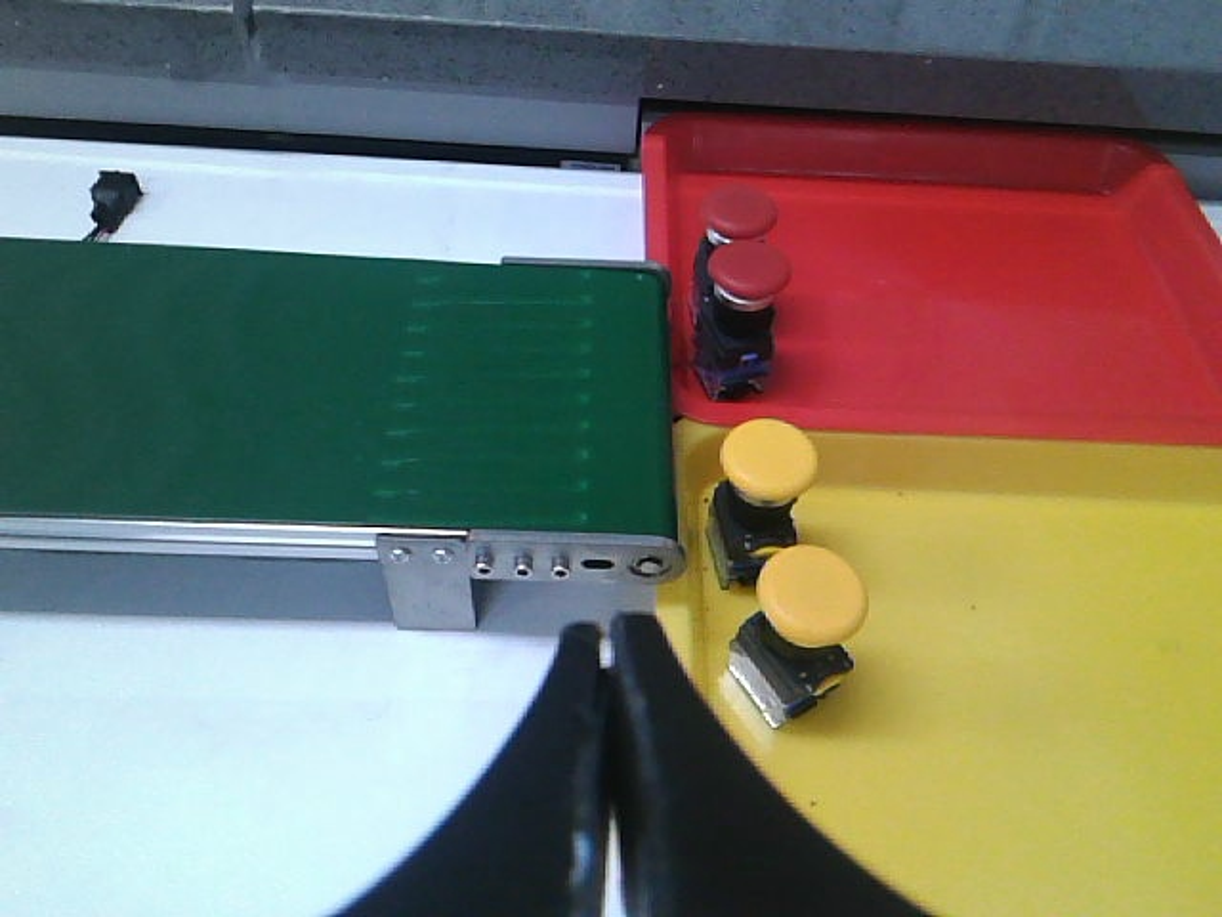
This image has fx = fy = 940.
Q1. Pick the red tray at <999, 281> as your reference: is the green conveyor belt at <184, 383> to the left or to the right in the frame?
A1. left

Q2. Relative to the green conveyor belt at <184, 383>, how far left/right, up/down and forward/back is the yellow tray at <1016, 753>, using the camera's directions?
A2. 12.9 inches to the right, 5.7 inches down, 0.4 inches back

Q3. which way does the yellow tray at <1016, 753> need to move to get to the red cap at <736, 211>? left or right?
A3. left

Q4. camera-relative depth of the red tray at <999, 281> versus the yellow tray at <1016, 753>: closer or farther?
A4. farther

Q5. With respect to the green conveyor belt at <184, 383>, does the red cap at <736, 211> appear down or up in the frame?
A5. up

